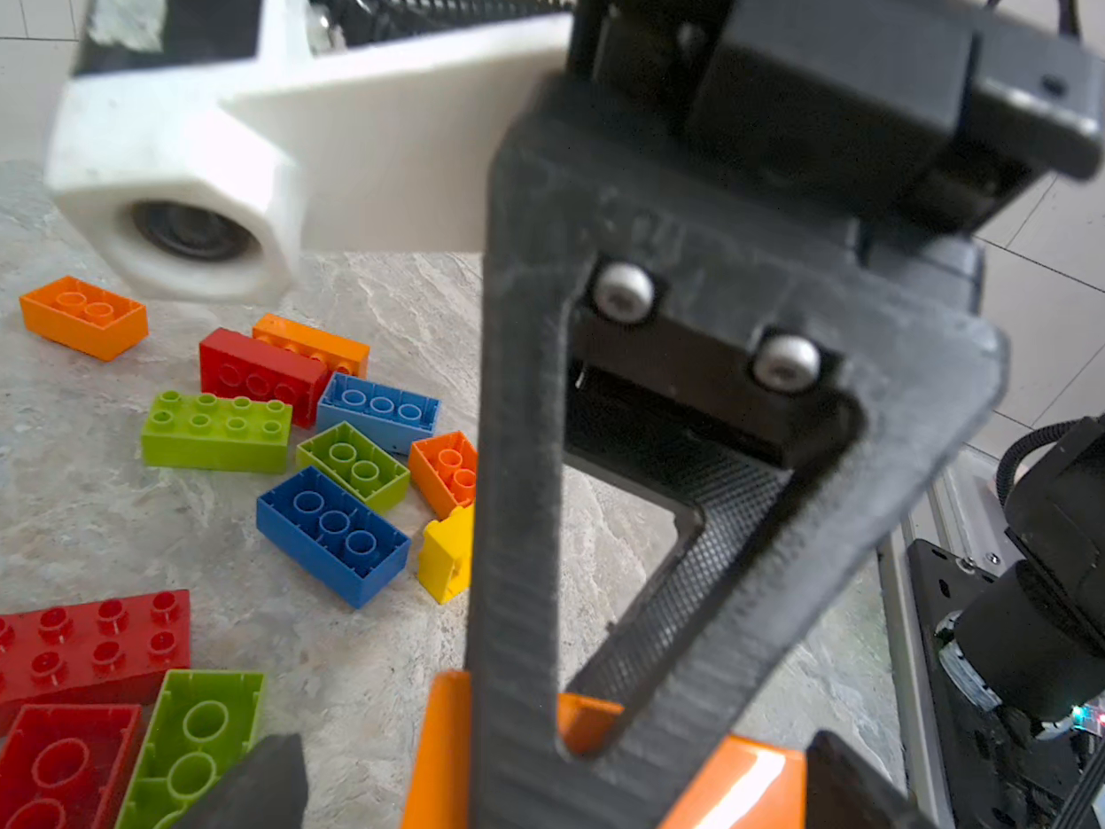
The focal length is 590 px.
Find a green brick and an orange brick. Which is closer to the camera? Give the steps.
Green brick: at (199, 430), depth ≈ 28.4 cm
Orange brick: at (75, 312), depth ≈ 31.8 cm
Depths: 28.4 < 31.8
Answer: green brick
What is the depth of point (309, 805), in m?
0.20
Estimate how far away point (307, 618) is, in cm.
25.2
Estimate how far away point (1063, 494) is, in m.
0.28
